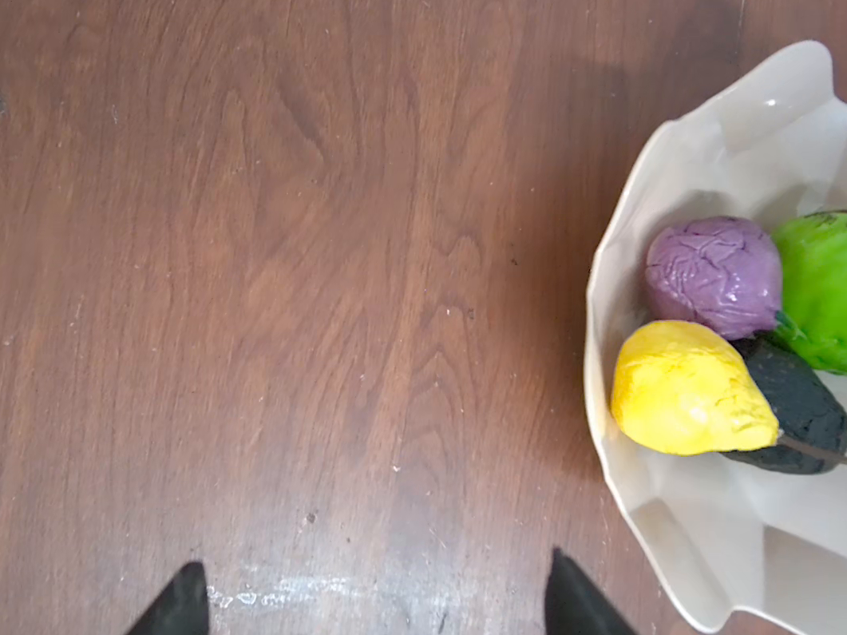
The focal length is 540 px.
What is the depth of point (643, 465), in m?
0.257
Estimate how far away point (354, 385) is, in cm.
25.4
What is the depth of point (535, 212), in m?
0.280
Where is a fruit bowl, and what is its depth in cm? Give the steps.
Location: (779, 546)
Endpoints: (759, 614), (841, 100)
Apparent size = √((841 − 759)² + (614 − 100)²) = 520 px
Real size ≈ 24.3 cm
Distance from the camera = focal length × real size / apparent size = 540 × 24.3 / 520 = 25.2 cm
